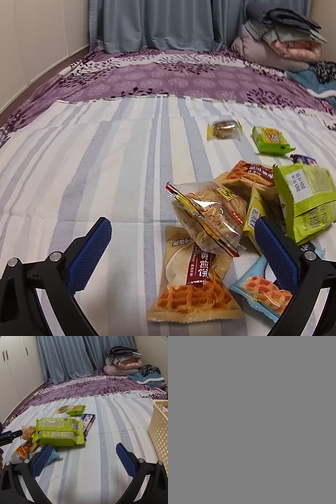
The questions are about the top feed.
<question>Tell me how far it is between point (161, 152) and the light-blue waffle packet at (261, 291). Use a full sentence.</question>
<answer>A straight line from point (161, 152) to the light-blue waffle packet at (261, 291) would be 24.8 cm long.</answer>
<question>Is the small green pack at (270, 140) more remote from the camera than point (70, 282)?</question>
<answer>Yes.</answer>
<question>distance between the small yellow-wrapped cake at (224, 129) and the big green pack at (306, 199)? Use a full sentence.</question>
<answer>The direct distance between the small yellow-wrapped cake at (224, 129) and the big green pack at (306, 199) works out to 22.0 cm.</answer>
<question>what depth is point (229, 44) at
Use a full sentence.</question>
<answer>Relative to the camera, point (229, 44) sits at a depth of 115.8 cm.</answer>
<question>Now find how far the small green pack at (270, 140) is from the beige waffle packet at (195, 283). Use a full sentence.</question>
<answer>Between the beige waffle packet at (195, 283) and the small green pack at (270, 140), the distance is 26.6 cm.</answer>
